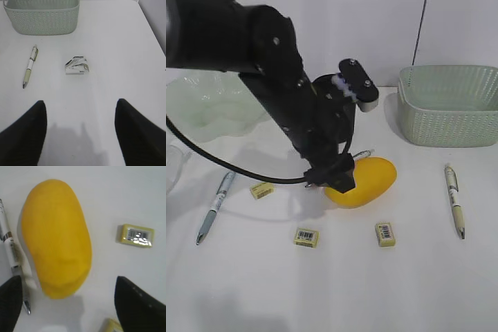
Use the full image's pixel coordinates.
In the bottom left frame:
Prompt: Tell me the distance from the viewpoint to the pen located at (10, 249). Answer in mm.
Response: 192 mm

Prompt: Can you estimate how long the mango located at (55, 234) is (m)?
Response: 0.117 m

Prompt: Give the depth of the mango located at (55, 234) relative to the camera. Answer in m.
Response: 0.153 m

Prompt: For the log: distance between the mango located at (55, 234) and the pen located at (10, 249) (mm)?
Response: 67 mm

